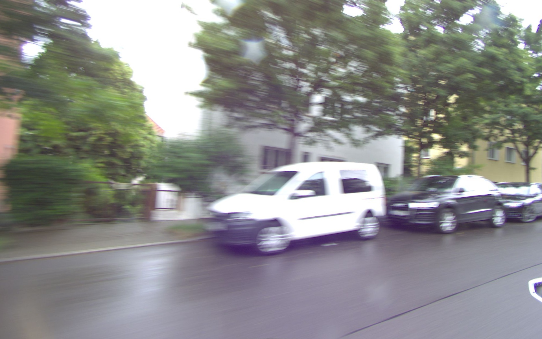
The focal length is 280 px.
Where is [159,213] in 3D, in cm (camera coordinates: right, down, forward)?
(-460, 161, 1121)

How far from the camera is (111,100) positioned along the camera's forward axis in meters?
9.20

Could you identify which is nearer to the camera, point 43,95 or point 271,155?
point 43,95

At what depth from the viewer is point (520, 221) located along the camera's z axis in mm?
9568

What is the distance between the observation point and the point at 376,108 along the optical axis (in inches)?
445

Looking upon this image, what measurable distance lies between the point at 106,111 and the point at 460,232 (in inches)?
471

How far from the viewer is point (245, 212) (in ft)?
17.3

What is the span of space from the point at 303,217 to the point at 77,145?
25317 mm

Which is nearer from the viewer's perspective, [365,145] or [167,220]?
[167,220]

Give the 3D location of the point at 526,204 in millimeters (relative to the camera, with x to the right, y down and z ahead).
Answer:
(9231, 1164, 10137)

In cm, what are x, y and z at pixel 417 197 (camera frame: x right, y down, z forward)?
(401, 69, 769)

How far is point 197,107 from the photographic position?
1103cm

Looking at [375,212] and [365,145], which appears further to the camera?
[365,145]

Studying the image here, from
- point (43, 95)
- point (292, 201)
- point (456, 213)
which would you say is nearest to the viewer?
point (292, 201)

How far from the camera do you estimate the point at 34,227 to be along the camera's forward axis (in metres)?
8.40

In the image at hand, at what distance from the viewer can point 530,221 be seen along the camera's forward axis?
967cm

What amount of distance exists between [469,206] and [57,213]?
41.3ft

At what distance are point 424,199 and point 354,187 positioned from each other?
8.52 ft

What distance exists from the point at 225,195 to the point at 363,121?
620cm

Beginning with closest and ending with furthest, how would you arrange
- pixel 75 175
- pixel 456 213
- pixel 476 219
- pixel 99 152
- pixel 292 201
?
pixel 292 201 < pixel 456 213 < pixel 75 175 < pixel 476 219 < pixel 99 152

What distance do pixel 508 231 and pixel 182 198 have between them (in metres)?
11.8

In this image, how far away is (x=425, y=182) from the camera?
9.75 m

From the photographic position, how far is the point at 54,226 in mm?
8551
